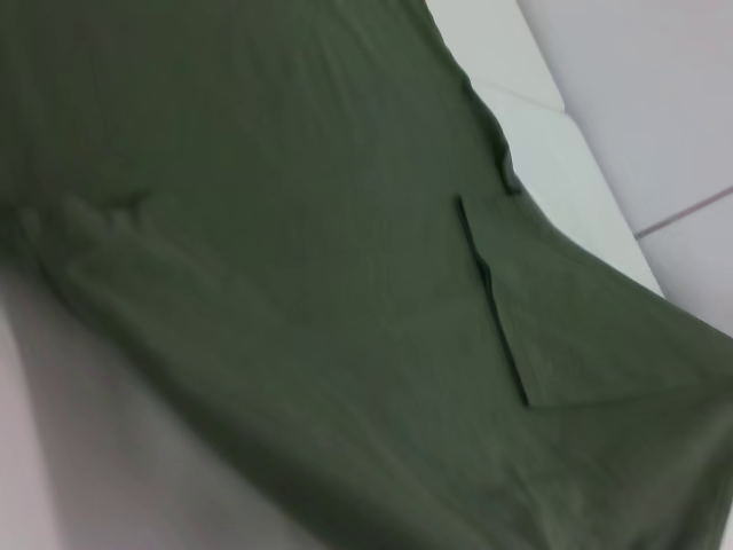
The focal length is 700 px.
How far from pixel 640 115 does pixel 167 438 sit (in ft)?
2.538

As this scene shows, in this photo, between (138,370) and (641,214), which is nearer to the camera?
(138,370)

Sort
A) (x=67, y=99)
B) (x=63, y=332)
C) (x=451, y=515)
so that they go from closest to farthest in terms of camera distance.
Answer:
(x=63, y=332), (x=67, y=99), (x=451, y=515)

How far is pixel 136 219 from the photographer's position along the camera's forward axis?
302 millimetres

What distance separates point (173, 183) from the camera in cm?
33.1

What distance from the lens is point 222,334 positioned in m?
0.311

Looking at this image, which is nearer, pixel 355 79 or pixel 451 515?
pixel 451 515

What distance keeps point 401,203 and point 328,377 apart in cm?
17.5

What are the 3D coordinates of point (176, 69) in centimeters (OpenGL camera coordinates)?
(-9.6, 11.1, -36.9)

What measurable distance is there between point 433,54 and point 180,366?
455mm

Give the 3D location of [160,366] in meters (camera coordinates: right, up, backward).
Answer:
(-0.079, -0.035, -0.281)

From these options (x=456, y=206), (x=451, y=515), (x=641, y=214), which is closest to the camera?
(x=451, y=515)

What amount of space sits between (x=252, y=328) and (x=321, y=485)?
78mm

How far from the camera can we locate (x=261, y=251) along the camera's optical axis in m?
0.357

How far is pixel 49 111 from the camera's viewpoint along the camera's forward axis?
0.295m

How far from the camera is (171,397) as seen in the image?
0.279 metres

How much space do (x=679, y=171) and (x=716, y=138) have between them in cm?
5.3

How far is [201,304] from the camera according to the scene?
0.310m

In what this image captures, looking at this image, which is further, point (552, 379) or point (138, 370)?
point (552, 379)

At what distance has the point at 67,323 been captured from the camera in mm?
260

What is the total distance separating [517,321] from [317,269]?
209 millimetres

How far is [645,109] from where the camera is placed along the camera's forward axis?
0.862 meters

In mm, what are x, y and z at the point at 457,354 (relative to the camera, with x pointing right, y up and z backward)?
(64, -49, -452)
